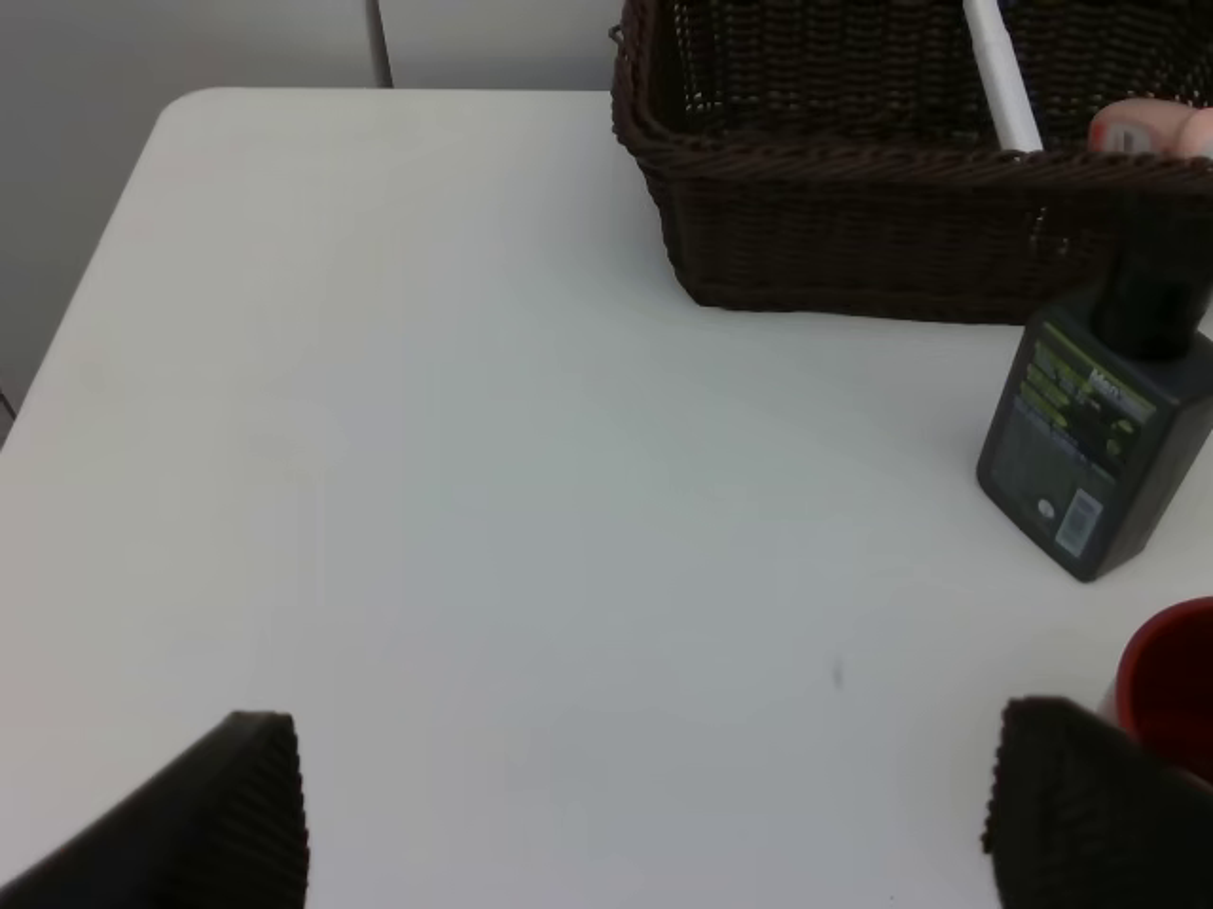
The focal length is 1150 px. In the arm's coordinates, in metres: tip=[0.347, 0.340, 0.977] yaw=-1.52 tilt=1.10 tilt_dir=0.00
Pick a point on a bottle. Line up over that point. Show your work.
Bottle: pixel (1100, 427)
Where the gripper would land: below the image
Gap right in the image ~ 0.175 m
Gap up in the image ~ 0.199 m
Image right, in the arm's axes = (cos(yaw), sin(yaw)) = (cos(-1.52), sin(-1.52)) = (0.051, -0.999)
Image up, in the arm's axes = (-sin(yaw), cos(yaw)) = (0.999, 0.051)
Move = gap right * image right + gap up * image up = 0.175 * (0.051, -0.999) + 0.199 * (0.999, 0.051) = (0.208, -0.165) m
New position = tip + move = (0.347, 0.340) + (0.208, -0.165) = (0.555, 0.175) m
Length of the move = sqrt(0.208**2 + (-0.165)**2) = 0.265 m
Lined up to begin with (within 0.02 m)? 0.265 >= 0.02, so no
